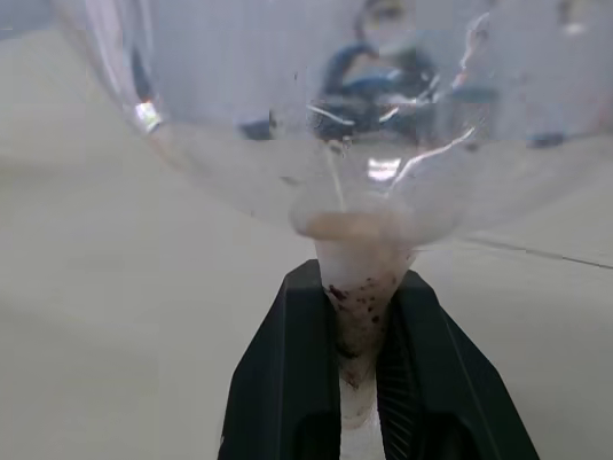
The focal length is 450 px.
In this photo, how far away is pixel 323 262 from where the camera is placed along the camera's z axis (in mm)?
71

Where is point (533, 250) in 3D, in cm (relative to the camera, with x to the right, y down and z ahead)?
(9.0, 0.8, 18.0)

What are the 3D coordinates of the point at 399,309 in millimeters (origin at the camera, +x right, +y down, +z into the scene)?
(15, 13, 74)

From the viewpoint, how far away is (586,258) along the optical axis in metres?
0.181

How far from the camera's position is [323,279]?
0.241ft

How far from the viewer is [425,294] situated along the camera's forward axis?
77mm

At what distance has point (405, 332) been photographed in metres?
0.070

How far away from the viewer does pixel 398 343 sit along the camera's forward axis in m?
0.070

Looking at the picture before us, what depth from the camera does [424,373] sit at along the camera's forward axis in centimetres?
6.3

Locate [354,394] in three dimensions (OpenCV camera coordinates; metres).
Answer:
(0.009, 0.031, 0.086)

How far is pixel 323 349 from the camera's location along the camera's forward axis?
0.213 ft

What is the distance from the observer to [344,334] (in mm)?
76
